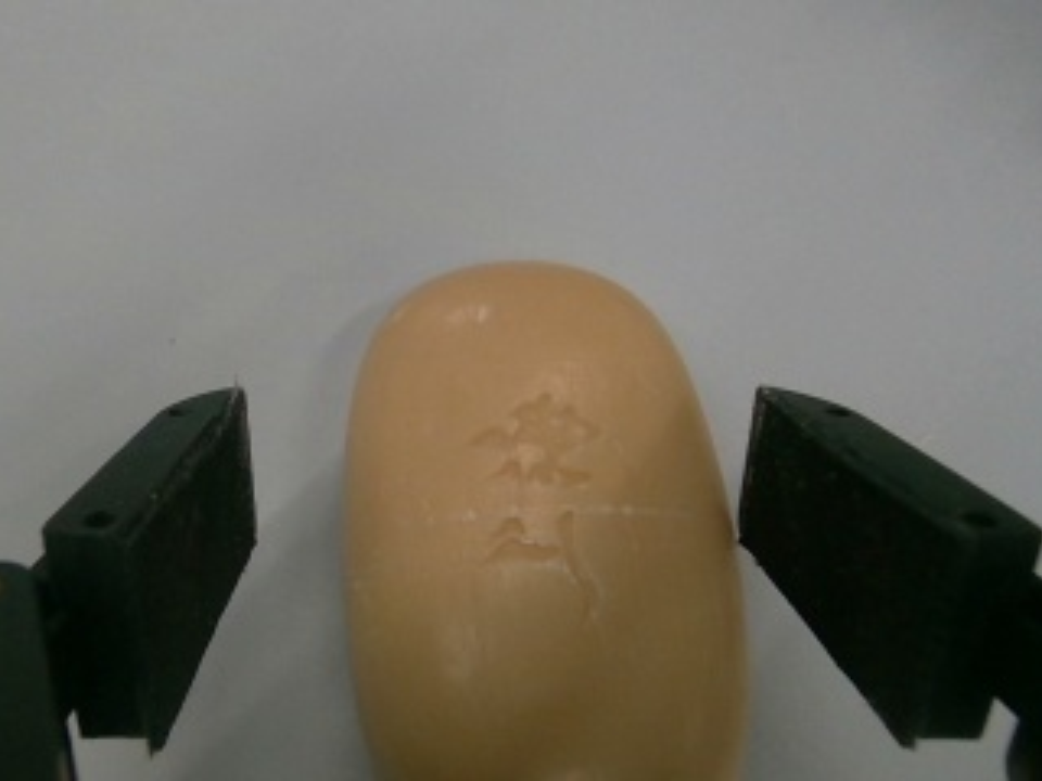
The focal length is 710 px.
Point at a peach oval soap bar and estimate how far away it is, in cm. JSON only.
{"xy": [545, 577], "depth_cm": 9.4}
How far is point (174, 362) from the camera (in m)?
0.138
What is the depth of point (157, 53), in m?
0.174
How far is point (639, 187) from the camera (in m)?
0.154
